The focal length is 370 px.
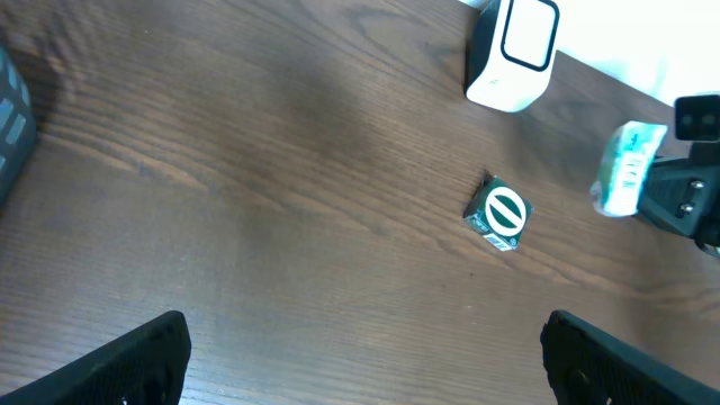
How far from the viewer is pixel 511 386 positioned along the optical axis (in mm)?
396

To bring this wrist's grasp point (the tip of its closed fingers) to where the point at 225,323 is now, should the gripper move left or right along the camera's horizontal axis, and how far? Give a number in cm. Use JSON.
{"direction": "left", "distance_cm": 11.8}

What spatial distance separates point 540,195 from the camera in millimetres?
473

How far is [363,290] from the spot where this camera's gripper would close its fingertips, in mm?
273

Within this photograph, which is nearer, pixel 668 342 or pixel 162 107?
pixel 162 107

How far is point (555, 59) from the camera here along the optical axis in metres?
0.55

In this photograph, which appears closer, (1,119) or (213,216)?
(1,119)

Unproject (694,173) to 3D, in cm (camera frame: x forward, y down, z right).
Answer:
(30.3, -2.5, 27.8)

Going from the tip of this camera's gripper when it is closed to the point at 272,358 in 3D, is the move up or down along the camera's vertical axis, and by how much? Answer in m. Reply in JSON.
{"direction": "down", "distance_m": 0.103}

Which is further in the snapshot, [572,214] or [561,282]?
[572,214]

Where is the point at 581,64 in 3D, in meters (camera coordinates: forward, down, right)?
(0.565, -0.217, 0.339)

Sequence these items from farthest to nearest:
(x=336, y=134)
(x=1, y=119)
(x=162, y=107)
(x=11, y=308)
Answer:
(x=336, y=134), (x=162, y=107), (x=11, y=308), (x=1, y=119)

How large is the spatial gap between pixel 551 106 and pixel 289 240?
0.42 m

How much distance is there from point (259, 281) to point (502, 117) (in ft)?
1.20

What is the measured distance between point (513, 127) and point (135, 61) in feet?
1.44

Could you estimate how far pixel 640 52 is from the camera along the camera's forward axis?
1.758 feet

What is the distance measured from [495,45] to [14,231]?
1.582ft

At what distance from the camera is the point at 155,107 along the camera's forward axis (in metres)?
0.33

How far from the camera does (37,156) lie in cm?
29.4

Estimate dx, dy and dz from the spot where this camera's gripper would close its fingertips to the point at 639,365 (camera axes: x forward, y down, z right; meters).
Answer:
(-0.031, -0.005, 0.050)

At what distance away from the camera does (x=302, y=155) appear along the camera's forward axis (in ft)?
1.22

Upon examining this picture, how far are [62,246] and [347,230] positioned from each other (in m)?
0.24

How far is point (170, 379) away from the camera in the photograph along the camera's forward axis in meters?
0.09

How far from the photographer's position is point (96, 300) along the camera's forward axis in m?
0.29

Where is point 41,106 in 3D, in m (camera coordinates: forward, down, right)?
(0.302, -0.081, -0.270)

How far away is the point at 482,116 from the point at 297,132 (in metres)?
0.24

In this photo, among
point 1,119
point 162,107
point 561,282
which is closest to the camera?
point 1,119
